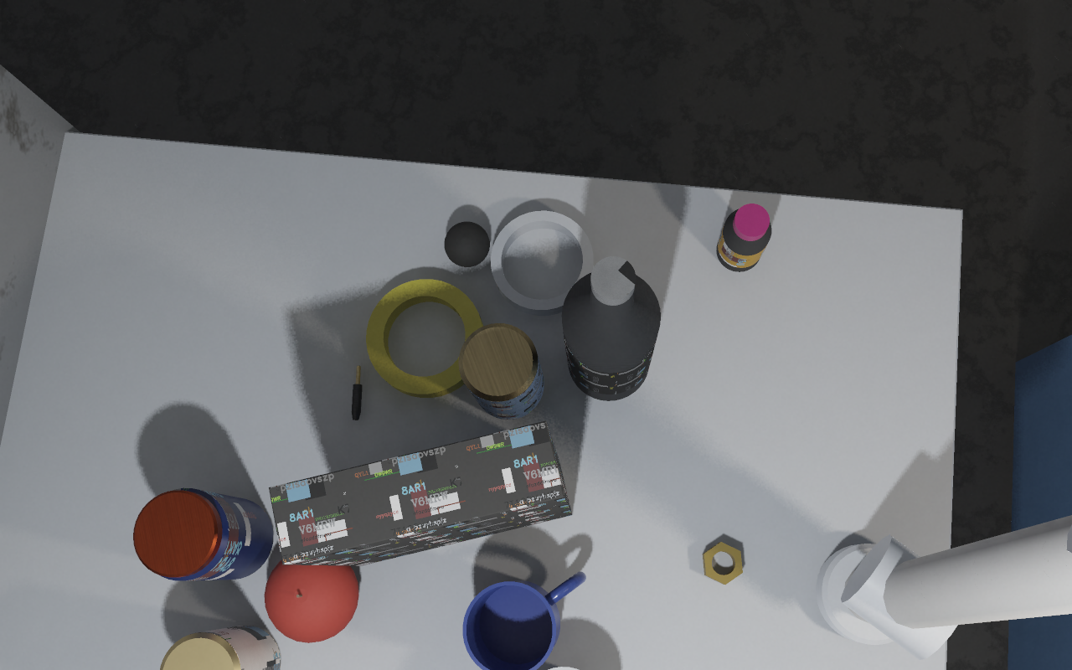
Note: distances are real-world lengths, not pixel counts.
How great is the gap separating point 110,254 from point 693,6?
3.687 ft

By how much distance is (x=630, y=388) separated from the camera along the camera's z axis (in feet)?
3.232

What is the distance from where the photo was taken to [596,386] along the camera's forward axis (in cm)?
96.0

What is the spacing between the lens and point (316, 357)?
105.4cm

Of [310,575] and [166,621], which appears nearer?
[310,575]

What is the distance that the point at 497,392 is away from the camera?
91.4 centimetres

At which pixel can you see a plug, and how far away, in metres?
[357,396], 1.035 metres

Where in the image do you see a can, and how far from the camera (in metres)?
(502, 370), 0.917 metres

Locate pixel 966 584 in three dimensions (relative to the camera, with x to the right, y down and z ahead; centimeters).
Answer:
(25.9, 15.0, 67.0)

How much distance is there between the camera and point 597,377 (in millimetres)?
912

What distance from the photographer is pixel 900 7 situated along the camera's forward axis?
6.016 ft

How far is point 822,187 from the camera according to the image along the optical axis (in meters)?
1.778

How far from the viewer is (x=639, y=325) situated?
32.37 inches

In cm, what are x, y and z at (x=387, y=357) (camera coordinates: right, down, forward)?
(-13.7, 2.0, 102.5)

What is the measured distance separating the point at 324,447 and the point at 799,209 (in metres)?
0.499

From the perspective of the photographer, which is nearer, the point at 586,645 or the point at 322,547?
the point at 322,547

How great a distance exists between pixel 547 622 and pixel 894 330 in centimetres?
41.4

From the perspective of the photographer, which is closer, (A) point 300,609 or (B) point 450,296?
(A) point 300,609

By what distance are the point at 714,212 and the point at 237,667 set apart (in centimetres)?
58.4
